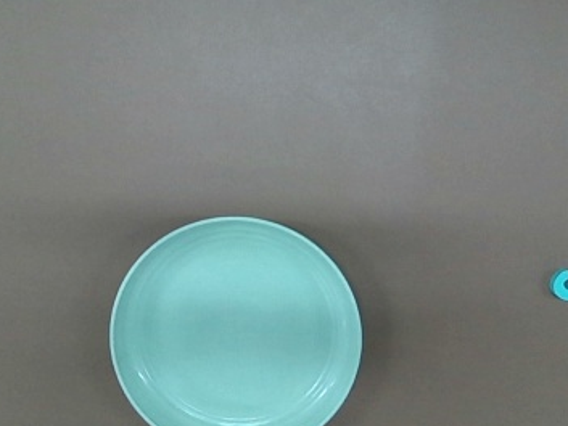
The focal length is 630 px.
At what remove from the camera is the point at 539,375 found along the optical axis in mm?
517

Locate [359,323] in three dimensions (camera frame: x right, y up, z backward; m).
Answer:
(0.058, -0.086, -0.485)

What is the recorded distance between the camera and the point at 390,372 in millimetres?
518

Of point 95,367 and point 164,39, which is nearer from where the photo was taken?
point 164,39

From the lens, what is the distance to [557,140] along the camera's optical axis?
0.491 meters

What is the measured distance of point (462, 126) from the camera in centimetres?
49.0

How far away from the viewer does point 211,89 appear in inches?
19.21

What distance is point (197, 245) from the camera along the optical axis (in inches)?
19.58

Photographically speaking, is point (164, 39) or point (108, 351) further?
point (108, 351)

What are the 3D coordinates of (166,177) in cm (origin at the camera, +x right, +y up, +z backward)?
(-9.4, 2.8, -49.8)

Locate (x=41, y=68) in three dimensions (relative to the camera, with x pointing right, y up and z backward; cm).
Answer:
(-19.1, 11.4, -48.7)

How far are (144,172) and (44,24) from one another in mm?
138

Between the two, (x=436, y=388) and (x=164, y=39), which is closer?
(x=164, y=39)

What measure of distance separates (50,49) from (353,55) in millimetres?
236

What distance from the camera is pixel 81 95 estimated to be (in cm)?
49.0

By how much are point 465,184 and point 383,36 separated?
133 millimetres

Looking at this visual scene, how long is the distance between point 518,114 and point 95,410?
1.388ft

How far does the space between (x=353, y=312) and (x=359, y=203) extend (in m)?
0.087

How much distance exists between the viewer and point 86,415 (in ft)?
1.725

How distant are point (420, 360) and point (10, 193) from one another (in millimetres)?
362

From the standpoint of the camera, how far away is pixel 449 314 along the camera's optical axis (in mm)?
511
